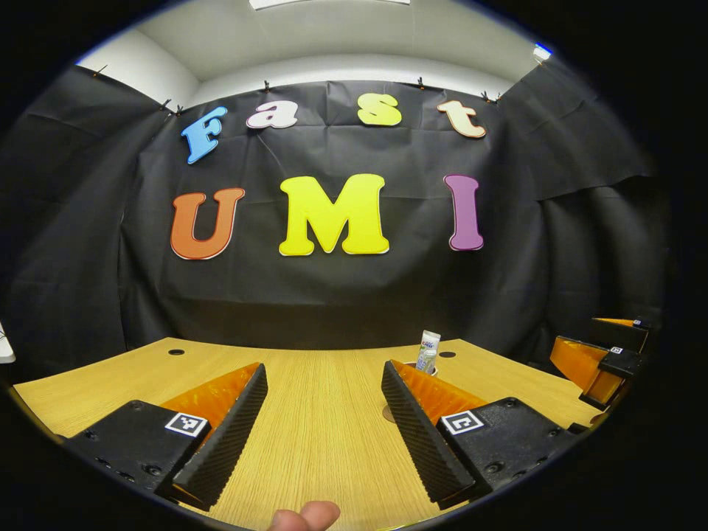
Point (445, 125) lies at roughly 108.8 cm from the camera.
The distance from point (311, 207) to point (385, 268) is 42.3 cm.
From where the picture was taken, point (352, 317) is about 95.0 cm away.
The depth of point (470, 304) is 102.1 cm.
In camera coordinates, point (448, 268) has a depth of 101.4 cm.
